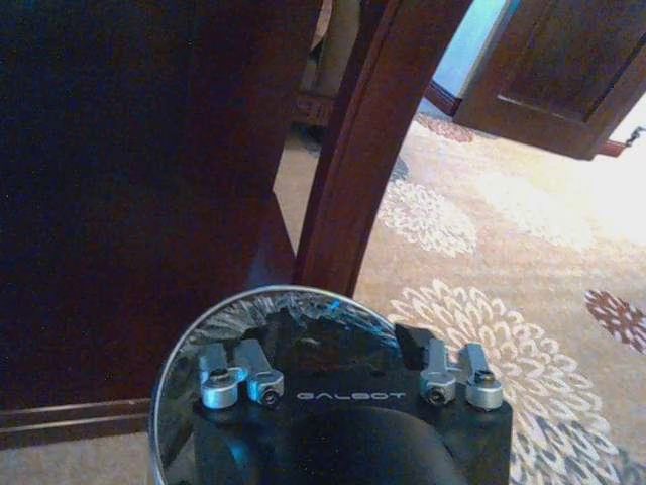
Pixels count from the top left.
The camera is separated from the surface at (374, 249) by 938 millimeters.
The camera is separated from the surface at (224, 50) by 605 millimeters.
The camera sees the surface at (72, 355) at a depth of 476 millimeters.
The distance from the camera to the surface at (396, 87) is 340 millimeters.
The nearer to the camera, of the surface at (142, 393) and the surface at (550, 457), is the surface at (142, 393).
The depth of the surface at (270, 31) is 612 millimeters.
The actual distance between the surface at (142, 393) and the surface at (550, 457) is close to 628 millimeters.
